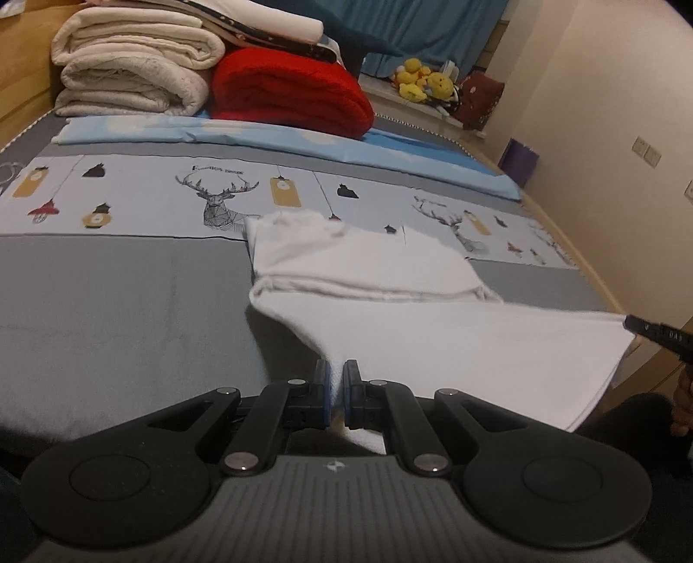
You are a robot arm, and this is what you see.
Could you figure out which of the light blue sheet strip seen at [302, 144] and the grey sheet seen at [108, 295] is farther away? Answer in a sentence. The more distant is the light blue sheet strip.
Could you figure out which of the point at [208, 379] and the red blanket seen at [290, 95] is farther away? Answer in a sentence. The more distant is the red blanket seen at [290, 95].
Could you figure out which of the point at [440, 122] and the point at [157, 303] is farther away? Answer in a sentence. The more distant is the point at [440, 122].
